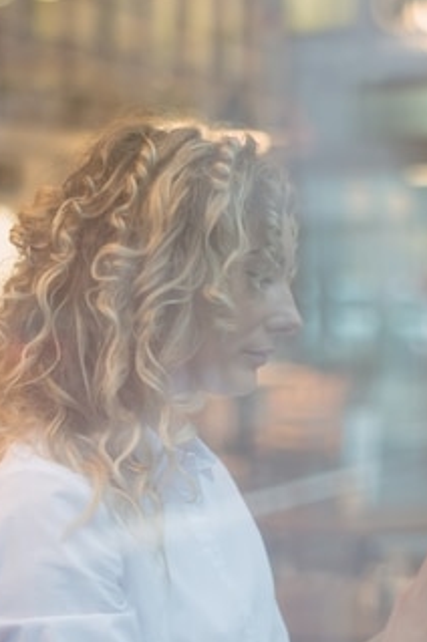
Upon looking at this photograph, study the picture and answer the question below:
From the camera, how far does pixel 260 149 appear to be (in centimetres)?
126

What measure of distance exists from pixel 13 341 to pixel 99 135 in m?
0.17

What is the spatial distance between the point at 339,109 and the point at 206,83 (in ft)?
9.14

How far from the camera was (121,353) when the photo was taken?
117 centimetres

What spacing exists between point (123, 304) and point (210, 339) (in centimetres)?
8

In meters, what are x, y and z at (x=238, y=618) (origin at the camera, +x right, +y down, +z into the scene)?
(0.02, 0.22, 1.22)

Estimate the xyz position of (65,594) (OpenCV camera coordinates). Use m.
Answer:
(-0.10, 0.18, 1.08)

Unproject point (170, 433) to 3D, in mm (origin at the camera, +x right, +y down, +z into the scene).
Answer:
(-32, 82, 1210)

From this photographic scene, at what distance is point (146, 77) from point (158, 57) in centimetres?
15

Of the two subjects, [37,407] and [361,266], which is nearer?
[37,407]

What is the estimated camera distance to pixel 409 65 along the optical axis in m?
10.0

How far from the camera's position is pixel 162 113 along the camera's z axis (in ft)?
4.08

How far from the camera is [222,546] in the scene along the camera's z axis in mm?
1247

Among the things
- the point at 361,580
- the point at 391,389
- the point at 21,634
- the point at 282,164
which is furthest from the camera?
the point at 391,389

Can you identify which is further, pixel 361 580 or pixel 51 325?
pixel 361 580

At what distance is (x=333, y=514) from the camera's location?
361 centimetres

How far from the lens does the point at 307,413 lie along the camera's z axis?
6247 mm

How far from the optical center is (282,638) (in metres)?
1.33

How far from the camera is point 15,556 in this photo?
1090 mm

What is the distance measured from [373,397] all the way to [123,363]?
852 cm

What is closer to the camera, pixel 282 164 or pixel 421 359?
pixel 282 164

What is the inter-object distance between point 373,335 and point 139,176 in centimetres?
879

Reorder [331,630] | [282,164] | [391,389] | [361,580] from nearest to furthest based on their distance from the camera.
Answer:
[282,164] < [331,630] < [361,580] < [391,389]
